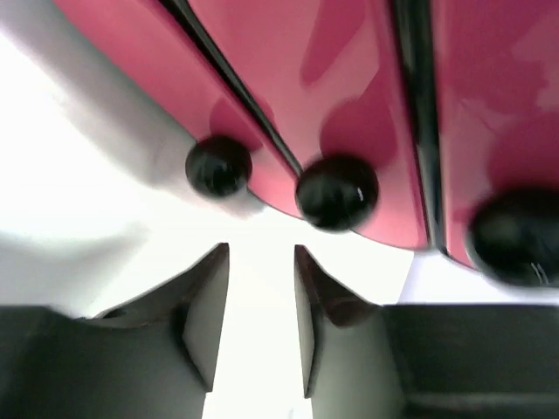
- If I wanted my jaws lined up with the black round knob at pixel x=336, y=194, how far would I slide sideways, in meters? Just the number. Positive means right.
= +0.028
